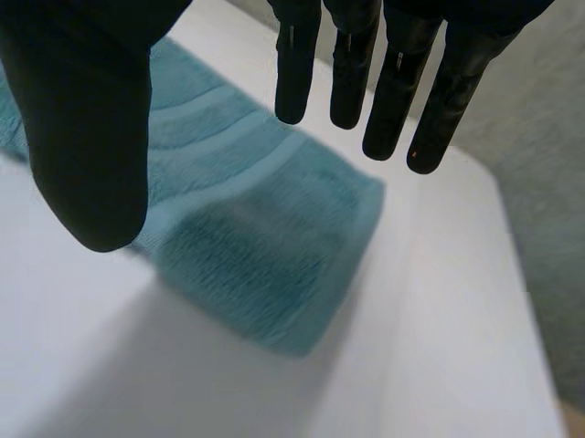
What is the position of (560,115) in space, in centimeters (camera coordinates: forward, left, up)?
(54.7, -41.6, 15.5)

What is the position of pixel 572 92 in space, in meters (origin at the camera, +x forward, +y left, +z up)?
(0.529, -0.420, 0.183)

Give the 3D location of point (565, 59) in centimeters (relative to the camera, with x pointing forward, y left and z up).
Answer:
(51.4, -39.8, 22.6)

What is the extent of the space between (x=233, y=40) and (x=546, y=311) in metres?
0.751

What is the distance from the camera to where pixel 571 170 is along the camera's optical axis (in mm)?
575

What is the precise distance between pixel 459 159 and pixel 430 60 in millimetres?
165

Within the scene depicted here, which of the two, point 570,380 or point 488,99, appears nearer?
point 488,99

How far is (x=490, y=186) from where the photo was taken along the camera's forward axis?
0.547 m

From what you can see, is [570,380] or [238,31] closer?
[238,31]

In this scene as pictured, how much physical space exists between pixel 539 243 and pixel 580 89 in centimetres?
26.5

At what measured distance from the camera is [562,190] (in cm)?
59.3

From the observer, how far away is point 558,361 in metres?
0.741

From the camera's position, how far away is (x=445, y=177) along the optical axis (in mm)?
503

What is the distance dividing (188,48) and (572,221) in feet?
2.170

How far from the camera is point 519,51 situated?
529 millimetres

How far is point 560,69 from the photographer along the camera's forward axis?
20.54 inches

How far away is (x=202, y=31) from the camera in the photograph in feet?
1.498

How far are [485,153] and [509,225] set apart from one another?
0.147 meters

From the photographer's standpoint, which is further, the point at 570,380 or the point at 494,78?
the point at 570,380

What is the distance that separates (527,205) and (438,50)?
0.310 m

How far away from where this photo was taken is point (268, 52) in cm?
52.5
